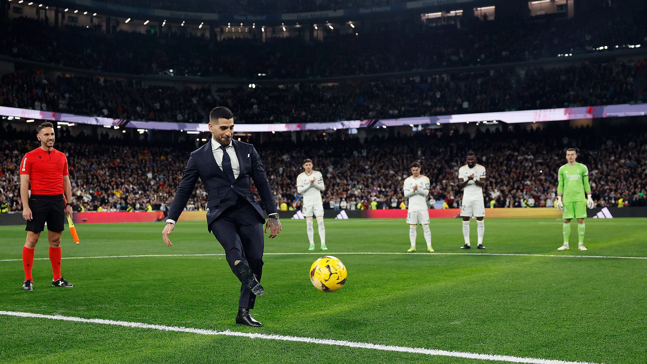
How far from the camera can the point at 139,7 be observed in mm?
52406

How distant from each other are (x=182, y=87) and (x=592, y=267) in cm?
5037

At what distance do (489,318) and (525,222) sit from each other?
2357cm

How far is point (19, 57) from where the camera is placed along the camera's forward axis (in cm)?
4372

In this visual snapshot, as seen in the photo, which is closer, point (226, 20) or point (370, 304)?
point (370, 304)

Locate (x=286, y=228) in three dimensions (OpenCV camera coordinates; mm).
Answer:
(-1780, 2239, 26172)

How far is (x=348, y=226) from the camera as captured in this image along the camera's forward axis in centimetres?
2642

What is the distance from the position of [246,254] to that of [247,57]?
52224 millimetres

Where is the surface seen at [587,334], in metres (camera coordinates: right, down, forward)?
(2.47, 1.43, 5.04)

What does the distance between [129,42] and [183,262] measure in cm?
4623

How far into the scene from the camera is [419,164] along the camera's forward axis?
1353 cm

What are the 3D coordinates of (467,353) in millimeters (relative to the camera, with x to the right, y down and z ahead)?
(1195, 1421, 4449)

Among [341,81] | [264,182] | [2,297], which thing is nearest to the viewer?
[264,182]

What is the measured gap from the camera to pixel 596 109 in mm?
40812

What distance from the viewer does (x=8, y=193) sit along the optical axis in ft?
119

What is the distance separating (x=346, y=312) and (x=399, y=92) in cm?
4634

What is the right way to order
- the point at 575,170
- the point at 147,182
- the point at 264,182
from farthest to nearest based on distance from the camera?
the point at 147,182, the point at 575,170, the point at 264,182

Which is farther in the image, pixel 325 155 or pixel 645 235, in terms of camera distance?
pixel 325 155

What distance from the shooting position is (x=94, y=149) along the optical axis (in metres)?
46.2

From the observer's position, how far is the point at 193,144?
53000mm

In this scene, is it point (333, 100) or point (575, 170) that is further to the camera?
point (333, 100)

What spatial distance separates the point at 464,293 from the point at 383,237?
11556 millimetres

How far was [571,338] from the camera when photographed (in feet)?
16.0
